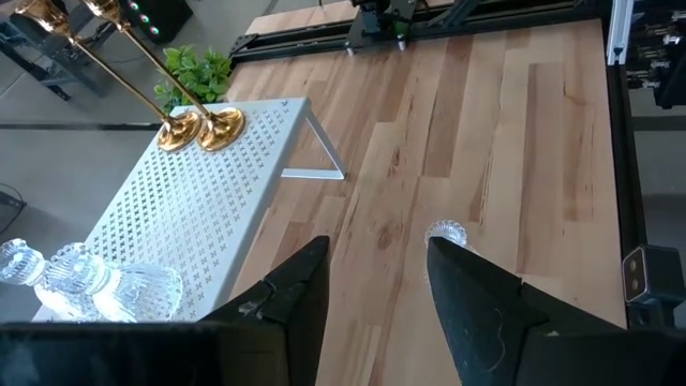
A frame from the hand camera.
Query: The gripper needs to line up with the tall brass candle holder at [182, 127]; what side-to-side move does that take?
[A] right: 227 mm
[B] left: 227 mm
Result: B
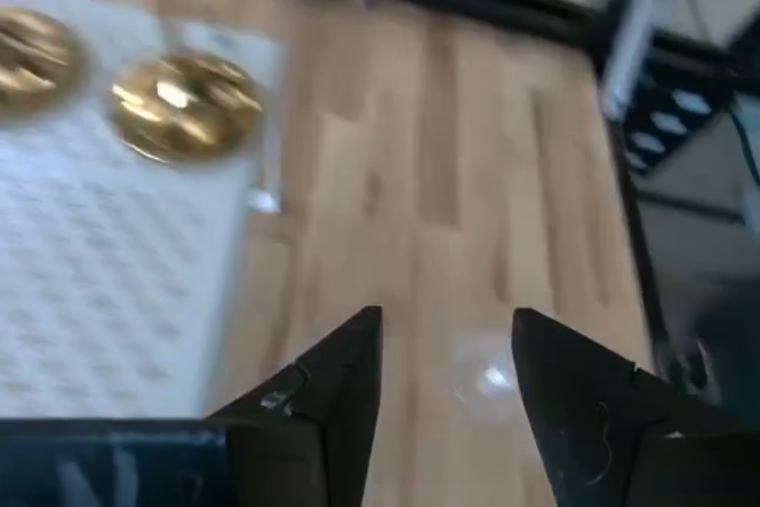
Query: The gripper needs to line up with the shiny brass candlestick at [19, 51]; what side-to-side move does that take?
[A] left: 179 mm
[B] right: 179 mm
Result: A
